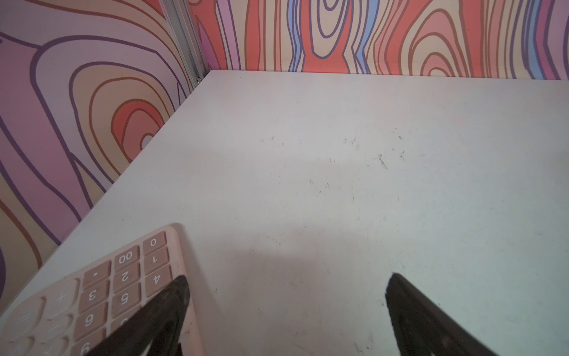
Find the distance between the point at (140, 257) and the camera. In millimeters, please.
162 millimeters
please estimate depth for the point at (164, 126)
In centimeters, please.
29.9 centimeters
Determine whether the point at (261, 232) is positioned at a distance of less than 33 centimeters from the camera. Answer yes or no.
Yes
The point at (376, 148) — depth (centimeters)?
24.6 centimeters
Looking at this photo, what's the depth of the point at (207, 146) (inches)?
10.5 inches
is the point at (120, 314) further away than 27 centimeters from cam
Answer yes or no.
No
